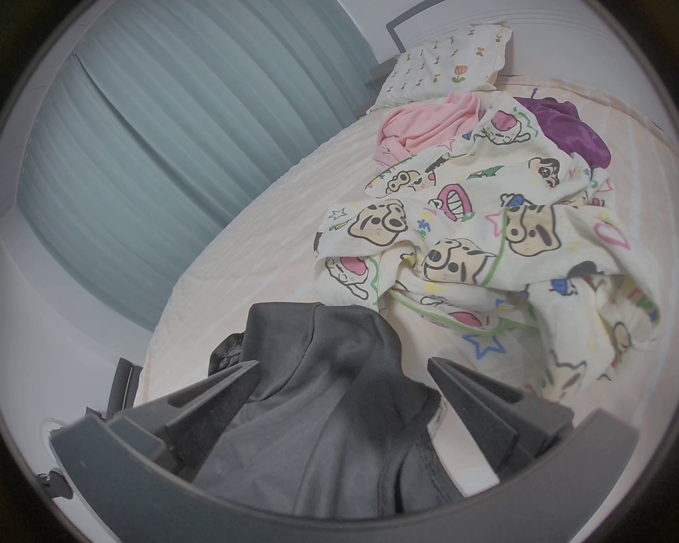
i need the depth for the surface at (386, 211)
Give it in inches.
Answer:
About 4.8 inches
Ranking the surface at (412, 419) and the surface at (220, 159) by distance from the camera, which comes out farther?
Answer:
The surface at (220, 159)
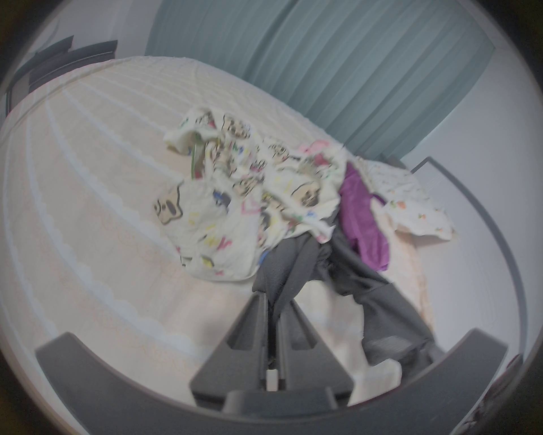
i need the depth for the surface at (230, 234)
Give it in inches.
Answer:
About 5.1 inches
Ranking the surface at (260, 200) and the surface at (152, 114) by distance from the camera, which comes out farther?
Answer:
The surface at (152, 114)
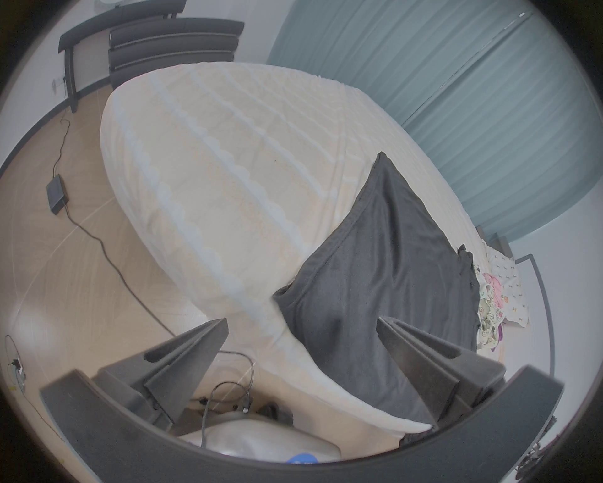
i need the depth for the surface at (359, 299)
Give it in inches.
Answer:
About 6.2 inches
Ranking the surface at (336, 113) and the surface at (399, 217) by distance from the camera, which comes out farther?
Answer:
The surface at (336, 113)
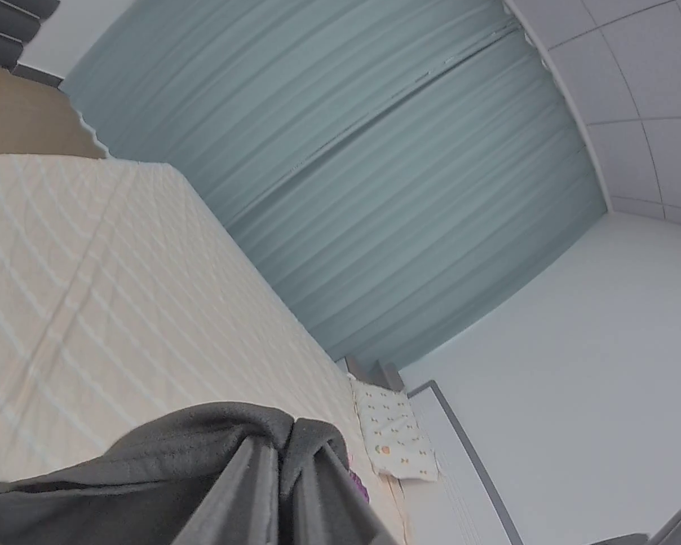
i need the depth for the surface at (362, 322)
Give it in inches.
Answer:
About 82.0 inches
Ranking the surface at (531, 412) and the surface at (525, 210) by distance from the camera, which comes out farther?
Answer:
The surface at (525, 210)
